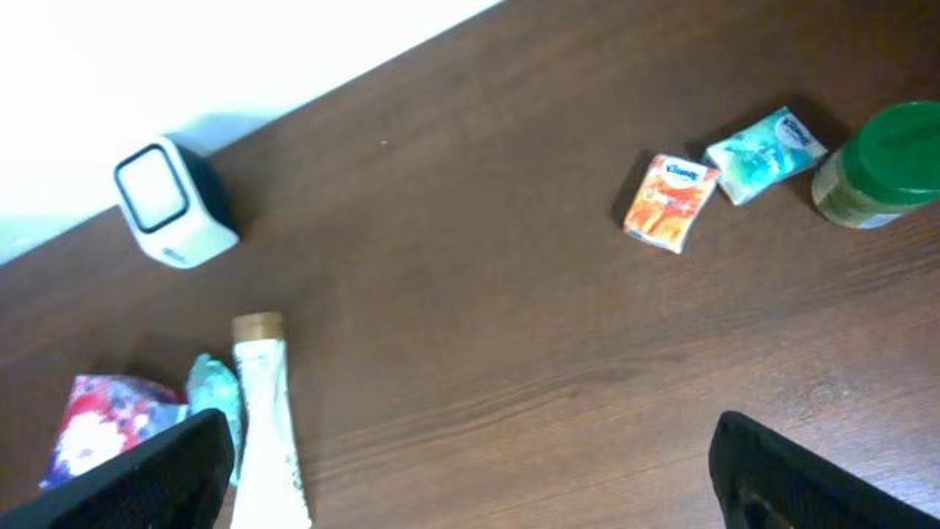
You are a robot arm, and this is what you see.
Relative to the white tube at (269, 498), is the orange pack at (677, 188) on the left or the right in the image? Right.
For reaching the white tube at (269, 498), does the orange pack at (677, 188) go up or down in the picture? Down.
